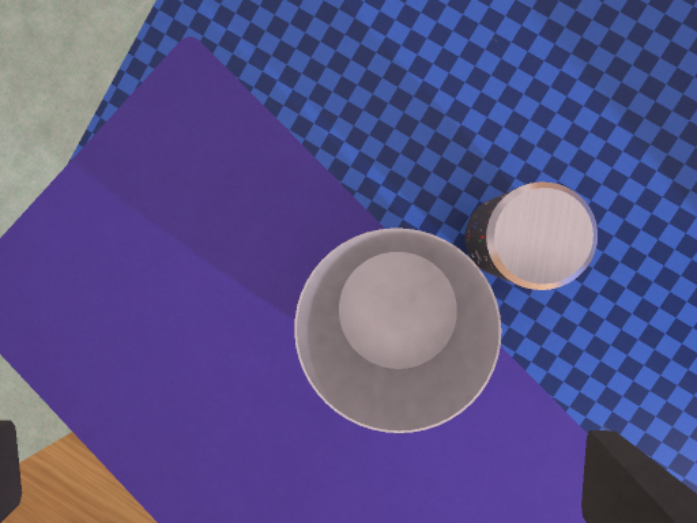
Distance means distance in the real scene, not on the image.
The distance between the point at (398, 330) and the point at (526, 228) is 17 centimetres.
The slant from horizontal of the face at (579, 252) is 1 degree.
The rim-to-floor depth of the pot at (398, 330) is 10 centimetres.
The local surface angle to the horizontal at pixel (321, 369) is 86 degrees.
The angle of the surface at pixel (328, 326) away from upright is 17 degrees.
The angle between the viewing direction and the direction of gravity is 6 degrees.
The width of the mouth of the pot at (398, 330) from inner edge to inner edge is 13 centimetres.
